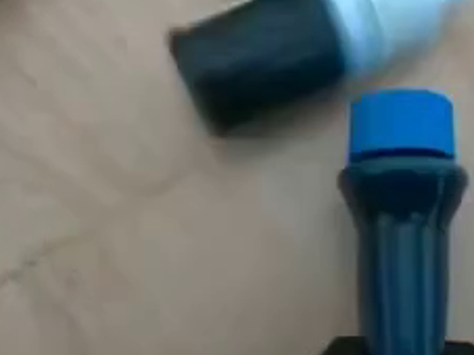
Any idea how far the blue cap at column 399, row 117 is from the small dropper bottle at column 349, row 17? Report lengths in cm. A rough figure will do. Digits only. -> 2
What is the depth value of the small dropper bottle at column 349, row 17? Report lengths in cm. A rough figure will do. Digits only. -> 10
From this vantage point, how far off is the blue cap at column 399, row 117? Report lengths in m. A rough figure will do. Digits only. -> 0.10
